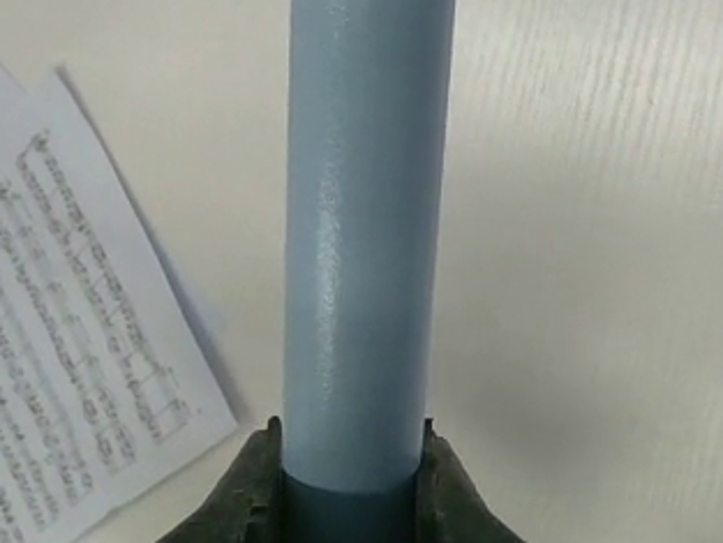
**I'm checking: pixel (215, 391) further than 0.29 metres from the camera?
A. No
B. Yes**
B.

